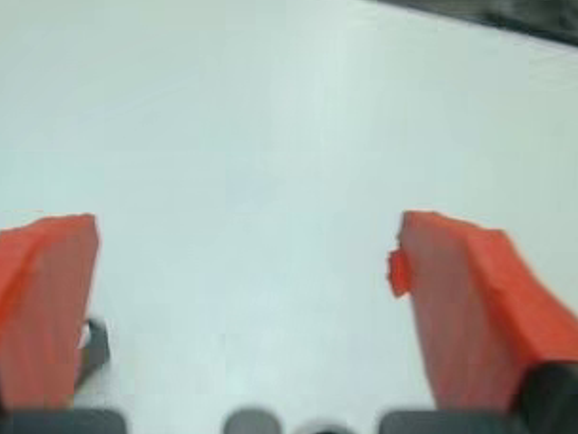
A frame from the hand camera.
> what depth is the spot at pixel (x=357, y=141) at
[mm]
396 mm
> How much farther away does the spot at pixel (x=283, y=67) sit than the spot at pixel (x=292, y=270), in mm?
205 mm
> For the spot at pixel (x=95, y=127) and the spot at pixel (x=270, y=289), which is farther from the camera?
The spot at pixel (x=95, y=127)
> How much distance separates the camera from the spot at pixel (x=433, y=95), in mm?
471 mm
